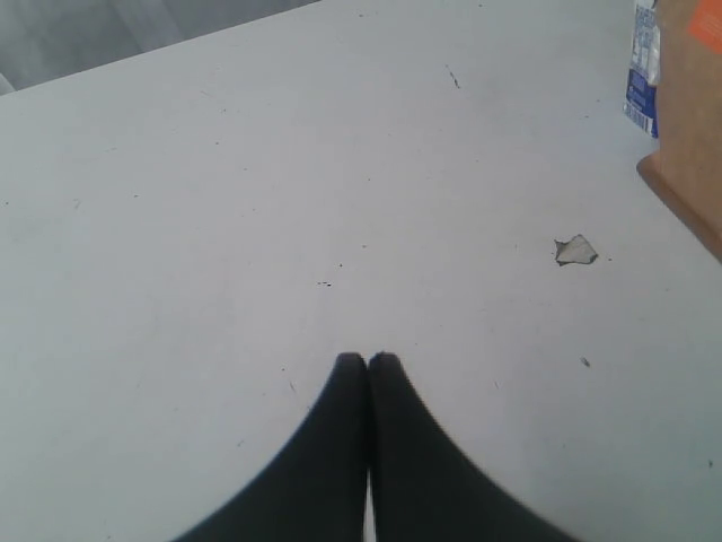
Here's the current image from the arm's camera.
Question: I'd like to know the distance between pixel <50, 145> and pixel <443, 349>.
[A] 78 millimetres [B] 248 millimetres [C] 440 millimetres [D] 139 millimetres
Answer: C

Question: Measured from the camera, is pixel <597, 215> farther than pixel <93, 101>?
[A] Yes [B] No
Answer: B

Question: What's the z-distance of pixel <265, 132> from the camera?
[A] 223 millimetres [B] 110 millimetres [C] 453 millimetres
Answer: C

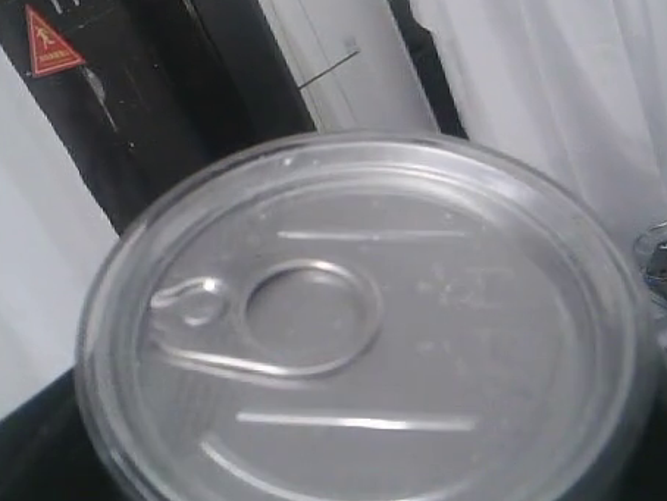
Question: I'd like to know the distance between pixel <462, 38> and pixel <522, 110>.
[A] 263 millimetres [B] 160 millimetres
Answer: A

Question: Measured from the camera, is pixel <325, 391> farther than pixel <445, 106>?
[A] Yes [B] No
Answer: B

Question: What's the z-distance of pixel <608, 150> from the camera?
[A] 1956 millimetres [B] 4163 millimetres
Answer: A

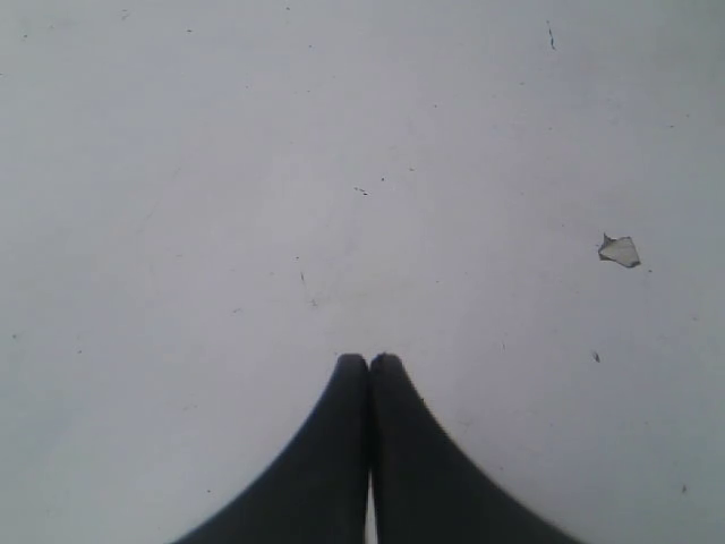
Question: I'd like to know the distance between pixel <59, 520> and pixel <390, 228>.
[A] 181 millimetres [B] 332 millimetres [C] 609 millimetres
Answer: A

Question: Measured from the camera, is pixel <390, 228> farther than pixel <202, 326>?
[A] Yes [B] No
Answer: A

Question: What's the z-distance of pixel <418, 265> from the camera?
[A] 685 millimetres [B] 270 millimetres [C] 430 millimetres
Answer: B

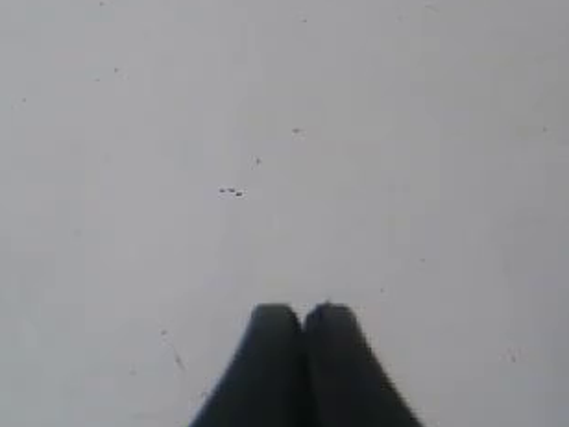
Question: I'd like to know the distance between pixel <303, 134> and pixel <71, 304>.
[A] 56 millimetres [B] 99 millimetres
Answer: B

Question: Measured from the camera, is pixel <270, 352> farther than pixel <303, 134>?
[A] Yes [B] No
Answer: B

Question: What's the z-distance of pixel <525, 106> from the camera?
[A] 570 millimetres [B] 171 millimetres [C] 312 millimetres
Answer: C

